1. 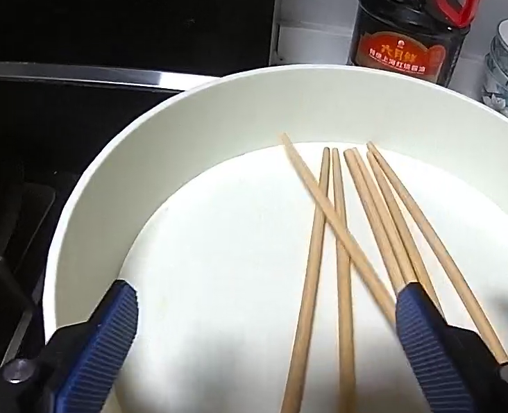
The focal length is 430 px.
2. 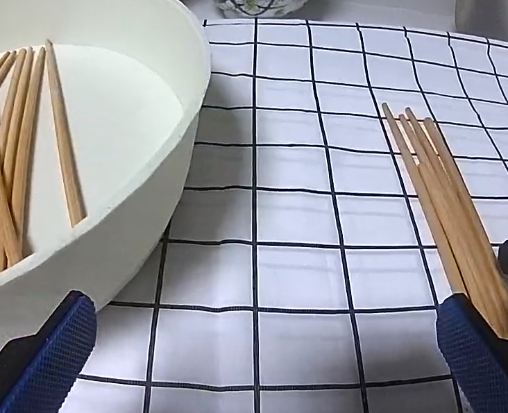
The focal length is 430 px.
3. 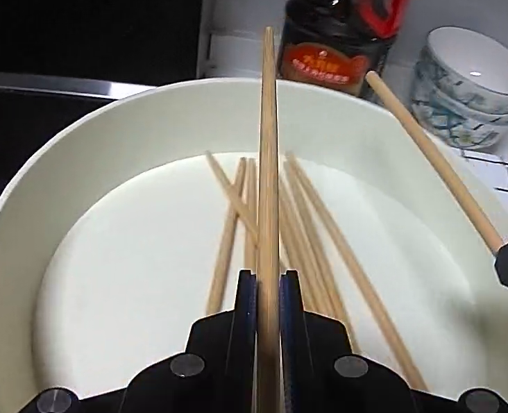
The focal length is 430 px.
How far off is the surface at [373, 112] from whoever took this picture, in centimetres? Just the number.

27.7

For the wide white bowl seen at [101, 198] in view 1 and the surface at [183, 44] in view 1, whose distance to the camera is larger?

surface at [183, 44] in view 1

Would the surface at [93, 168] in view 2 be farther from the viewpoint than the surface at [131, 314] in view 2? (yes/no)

Yes.

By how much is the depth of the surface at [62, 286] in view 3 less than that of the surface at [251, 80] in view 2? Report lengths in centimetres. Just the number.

10.2

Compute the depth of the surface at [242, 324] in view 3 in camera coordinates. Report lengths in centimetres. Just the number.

9.6

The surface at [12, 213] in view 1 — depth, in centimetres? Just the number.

20.3

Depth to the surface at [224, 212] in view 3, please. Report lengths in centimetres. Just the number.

26.9

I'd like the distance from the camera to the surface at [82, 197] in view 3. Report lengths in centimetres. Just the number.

24.5

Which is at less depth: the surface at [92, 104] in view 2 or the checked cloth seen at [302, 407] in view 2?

checked cloth seen at [302, 407] in view 2

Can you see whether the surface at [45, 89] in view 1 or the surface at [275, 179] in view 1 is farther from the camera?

surface at [45, 89] in view 1

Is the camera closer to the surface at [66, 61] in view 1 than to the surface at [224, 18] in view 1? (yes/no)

No.

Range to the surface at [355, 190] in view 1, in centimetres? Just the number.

26.3

